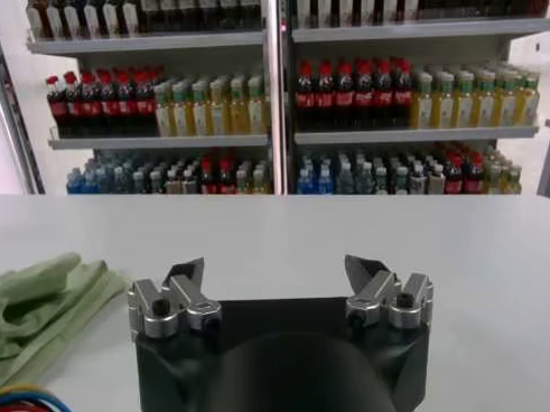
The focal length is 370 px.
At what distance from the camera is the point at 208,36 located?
1.28 m

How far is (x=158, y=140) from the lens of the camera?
1412 millimetres

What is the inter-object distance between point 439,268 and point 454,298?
0.06 meters

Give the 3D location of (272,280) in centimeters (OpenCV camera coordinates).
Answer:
(-0.2, 8.3, 41.0)

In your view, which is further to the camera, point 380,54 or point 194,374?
point 380,54

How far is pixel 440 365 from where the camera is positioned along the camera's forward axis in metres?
0.29

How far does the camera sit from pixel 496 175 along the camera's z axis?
1.32m

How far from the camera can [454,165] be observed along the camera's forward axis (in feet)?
4.42

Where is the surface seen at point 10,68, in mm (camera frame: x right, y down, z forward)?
(-1425, -739, 2000)

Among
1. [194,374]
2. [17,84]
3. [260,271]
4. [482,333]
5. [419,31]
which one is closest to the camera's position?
[194,374]

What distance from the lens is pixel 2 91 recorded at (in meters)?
1.99

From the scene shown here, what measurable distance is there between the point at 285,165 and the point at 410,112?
501 mm

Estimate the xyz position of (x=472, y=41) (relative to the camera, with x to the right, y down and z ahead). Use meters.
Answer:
(0.811, -0.674, 1.480)

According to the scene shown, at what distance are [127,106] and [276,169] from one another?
0.62 metres

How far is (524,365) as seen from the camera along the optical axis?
0.29m

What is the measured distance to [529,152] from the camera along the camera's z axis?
1.66m

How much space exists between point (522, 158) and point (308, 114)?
1.07 m

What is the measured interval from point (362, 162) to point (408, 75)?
0.35m

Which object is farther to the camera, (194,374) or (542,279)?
(542,279)

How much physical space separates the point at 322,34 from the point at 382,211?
3.037 ft

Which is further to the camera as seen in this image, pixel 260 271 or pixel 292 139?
pixel 292 139

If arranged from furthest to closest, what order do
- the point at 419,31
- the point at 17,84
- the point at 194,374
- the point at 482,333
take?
the point at 17,84 → the point at 419,31 → the point at 482,333 → the point at 194,374

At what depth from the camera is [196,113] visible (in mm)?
1398
